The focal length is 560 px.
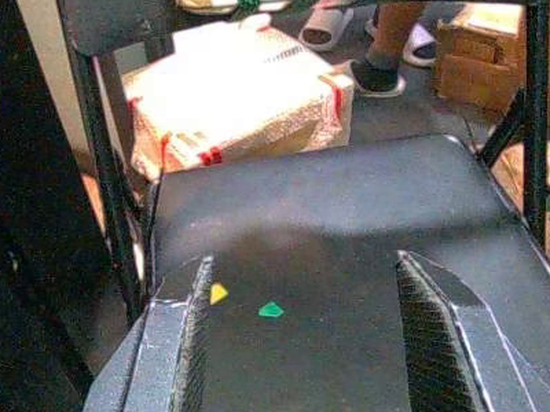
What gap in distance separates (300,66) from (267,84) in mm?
92

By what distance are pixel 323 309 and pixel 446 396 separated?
0.455 meters

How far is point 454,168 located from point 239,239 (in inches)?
10.67

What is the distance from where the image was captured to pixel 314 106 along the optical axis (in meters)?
1.035

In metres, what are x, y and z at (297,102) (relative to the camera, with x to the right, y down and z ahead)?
(0.041, -0.189, 1.022)

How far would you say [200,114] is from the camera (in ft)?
3.253

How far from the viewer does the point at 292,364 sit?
488 millimetres

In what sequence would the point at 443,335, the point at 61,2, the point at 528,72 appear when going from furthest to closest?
the point at 528,72 > the point at 61,2 > the point at 443,335

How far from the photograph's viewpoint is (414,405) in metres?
0.099

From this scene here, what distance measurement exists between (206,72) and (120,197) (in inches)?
23.39

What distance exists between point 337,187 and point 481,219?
15.9 cm

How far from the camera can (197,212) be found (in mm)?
626

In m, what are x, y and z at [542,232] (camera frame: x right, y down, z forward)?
(0.285, 0.029, 0.614)

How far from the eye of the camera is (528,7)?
541 mm

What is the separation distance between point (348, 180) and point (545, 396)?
1.957 ft

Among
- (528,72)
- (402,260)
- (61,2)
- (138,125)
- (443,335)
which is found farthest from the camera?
(138,125)

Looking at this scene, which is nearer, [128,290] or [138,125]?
[128,290]

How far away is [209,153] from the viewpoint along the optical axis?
3.134 ft

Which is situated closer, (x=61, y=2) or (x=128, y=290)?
(x=61, y=2)

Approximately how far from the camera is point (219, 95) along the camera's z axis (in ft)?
3.390

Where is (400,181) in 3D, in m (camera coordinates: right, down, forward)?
(0.146, -0.028, 0.662)

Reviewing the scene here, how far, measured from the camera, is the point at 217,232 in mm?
606

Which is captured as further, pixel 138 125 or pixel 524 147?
pixel 138 125
